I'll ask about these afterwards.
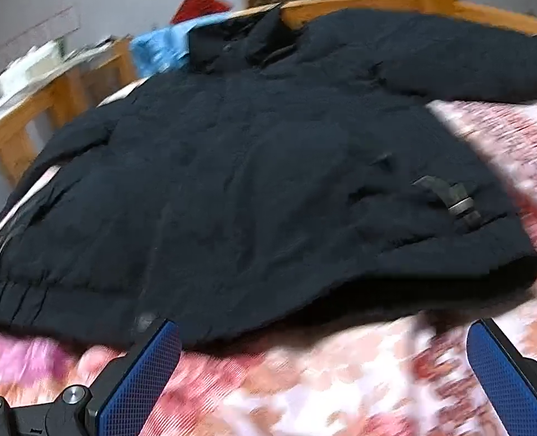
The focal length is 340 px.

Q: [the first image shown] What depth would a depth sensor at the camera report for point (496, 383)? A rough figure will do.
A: About 3 in.
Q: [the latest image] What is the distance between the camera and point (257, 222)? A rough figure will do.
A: The camera is 10 in from point (257, 222).
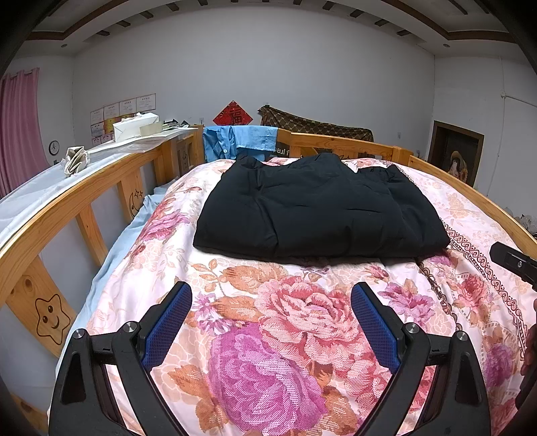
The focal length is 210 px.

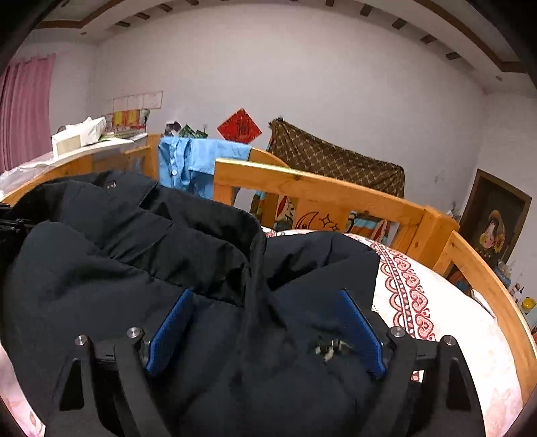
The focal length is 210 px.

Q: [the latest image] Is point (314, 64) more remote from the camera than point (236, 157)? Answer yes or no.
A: yes
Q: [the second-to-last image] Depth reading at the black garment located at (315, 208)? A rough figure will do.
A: I'd estimate 13 in.
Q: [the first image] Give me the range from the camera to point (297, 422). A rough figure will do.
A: That's 6 in.
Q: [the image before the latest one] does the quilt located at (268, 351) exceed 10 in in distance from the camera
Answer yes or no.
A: no
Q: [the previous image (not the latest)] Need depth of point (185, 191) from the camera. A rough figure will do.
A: The depth is 20 in.
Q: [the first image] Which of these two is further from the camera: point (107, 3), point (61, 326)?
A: I'd go with point (107, 3).
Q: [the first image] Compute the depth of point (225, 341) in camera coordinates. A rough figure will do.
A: 8 in from the camera.
